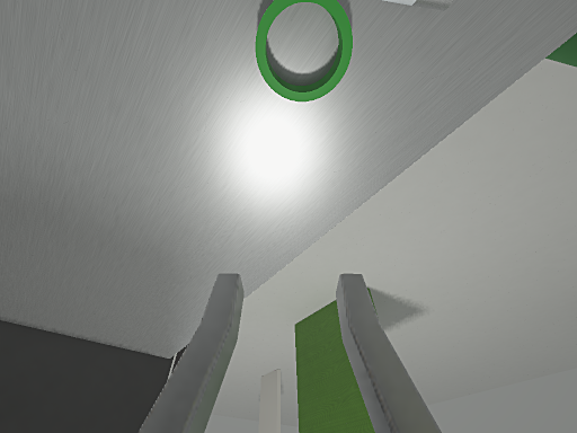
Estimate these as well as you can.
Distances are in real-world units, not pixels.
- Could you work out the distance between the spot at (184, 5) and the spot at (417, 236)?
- 147.7 cm
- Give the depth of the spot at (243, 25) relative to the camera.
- 26.3 cm
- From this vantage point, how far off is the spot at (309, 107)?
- 31.8 cm
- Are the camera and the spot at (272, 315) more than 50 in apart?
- yes
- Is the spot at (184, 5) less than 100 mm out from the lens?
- no
